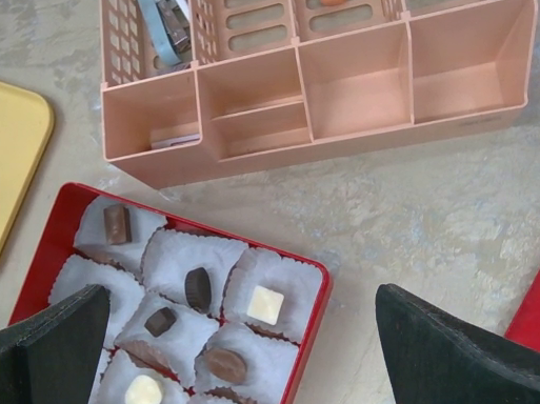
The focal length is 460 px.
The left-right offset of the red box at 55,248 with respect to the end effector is 17.4 cm to the left.
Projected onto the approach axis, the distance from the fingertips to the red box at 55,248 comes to 18.0 cm.
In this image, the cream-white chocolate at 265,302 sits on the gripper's right.
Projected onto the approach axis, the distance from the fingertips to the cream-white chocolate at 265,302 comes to 12.2 cm.
